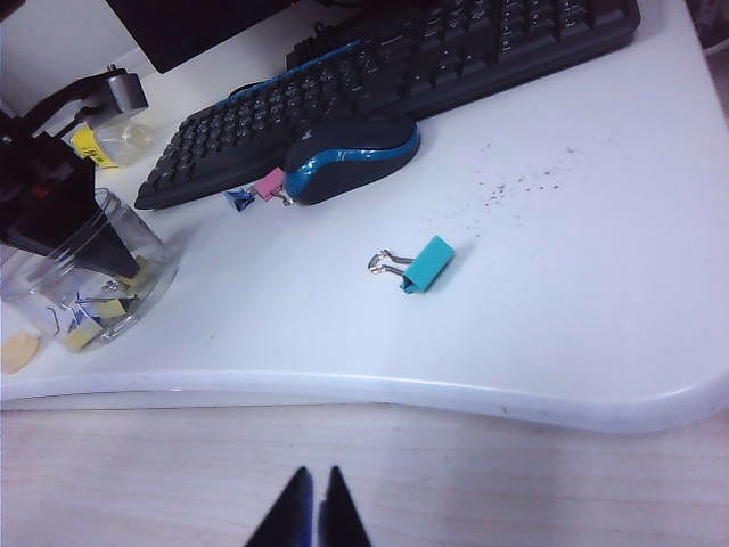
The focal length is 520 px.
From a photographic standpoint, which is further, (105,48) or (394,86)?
(105,48)

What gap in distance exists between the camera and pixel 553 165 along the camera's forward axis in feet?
0.85

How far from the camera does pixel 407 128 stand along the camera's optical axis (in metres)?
0.33

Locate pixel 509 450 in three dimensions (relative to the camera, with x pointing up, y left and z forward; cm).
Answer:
(-7.3, -5.7, 21.3)

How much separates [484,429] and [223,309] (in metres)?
0.17

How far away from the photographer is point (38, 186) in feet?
1.02

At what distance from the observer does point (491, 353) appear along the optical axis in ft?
0.64

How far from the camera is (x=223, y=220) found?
0.41 metres

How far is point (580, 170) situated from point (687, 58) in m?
0.10

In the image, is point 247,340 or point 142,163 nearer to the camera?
point 247,340

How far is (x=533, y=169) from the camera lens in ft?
0.87

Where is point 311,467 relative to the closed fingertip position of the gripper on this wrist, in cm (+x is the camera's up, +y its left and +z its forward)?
(-6.1, 2.1, 16.4)

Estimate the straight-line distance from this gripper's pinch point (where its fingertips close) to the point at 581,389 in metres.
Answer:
0.11

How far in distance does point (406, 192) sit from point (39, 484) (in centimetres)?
33.6

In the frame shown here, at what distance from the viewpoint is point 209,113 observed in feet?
1.79

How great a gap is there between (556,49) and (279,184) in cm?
21.2

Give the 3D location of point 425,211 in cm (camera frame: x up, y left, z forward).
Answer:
(3.3, -3.0, 28.4)

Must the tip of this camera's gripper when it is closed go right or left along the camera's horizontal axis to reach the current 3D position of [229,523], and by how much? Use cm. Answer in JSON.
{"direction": "left", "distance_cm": 6.4}

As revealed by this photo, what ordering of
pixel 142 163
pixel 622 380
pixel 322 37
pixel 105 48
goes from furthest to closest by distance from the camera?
pixel 105 48, pixel 142 163, pixel 322 37, pixel 622 380

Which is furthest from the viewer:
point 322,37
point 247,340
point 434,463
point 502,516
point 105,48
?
point 105,48

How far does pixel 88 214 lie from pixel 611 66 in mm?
332

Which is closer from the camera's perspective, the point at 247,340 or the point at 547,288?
the point at 547,288

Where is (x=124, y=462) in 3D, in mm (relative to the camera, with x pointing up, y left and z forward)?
(-127, 164, 346)

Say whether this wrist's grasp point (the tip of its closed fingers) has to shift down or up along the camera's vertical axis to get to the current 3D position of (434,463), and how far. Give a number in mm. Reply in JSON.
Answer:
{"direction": "down", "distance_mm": 46}

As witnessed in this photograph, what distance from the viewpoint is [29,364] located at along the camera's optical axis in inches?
15.30

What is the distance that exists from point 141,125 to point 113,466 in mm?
460

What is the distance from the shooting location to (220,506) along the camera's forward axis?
11.01 inches
